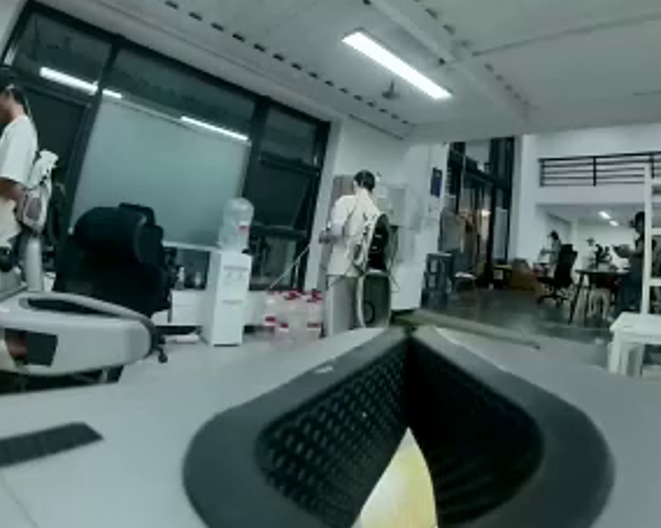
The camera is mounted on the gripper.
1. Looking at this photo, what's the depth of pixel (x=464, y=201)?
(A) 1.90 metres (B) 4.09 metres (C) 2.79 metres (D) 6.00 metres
(D)
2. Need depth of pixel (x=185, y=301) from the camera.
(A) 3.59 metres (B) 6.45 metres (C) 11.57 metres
(A)
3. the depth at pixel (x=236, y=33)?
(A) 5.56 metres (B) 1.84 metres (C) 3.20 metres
(C)
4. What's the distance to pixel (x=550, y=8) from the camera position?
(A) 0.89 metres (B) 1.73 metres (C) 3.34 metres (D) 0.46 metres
(B)
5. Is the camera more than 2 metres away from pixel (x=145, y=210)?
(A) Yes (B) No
(A)
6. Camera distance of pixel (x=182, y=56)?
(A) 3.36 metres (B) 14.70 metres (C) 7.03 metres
(A)
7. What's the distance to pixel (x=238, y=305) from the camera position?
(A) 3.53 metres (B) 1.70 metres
(A)
